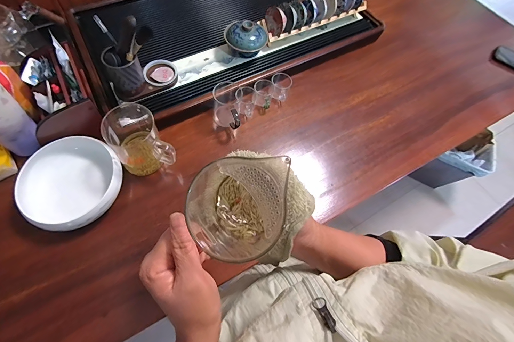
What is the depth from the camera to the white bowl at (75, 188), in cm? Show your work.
Edges: (14, 183), (121, 183)
Physical size parallel to the image plane ≈ 22.0 cm
Size in pixels = 121 − 14 = 107 px
Focal length ≈ 260 px
Depth = focal length × physical size ÷ size in pixels = 260 × 22.0 ÷ 107 = 53.5 cm
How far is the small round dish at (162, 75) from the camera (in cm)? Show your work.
Edges: (143, 73), (177, 73)
Physical size parallel to the image plane ≈ 8.9 cm
Size in pixels = 177 − 143 = 34 px
Depth = focal length × physical size ÷ size in pixels = 260 × 8.9 ÷ 34 = 68.1 cm
